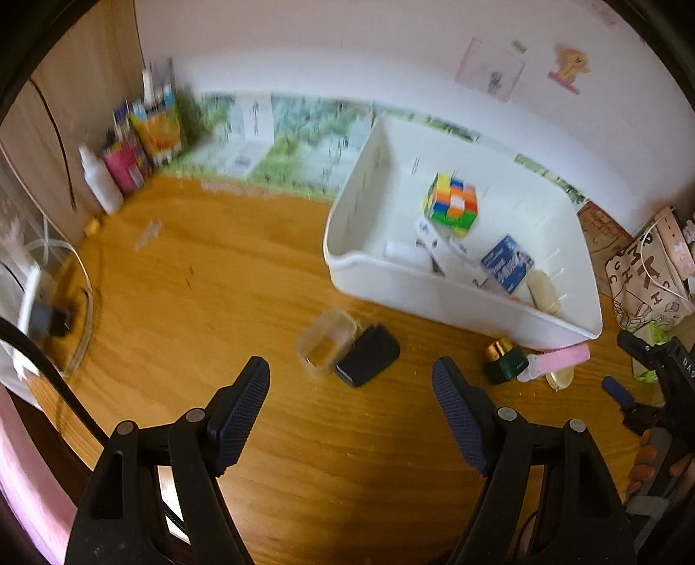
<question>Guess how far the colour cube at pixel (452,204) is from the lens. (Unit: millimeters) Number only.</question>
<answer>275</answer>
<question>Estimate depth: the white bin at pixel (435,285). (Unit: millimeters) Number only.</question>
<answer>201</answer>
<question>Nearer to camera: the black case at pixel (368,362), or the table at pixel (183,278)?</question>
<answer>black case</answer>
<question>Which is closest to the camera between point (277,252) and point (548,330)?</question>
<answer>point (548,330)</answer>
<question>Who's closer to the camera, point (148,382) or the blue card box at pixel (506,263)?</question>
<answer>point (148,382)</answer>
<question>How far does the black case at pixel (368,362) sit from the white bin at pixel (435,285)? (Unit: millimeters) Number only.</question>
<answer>84</answer>
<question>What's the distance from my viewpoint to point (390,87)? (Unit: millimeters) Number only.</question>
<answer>264</answer>
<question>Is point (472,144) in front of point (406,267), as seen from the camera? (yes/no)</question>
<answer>no</answer>
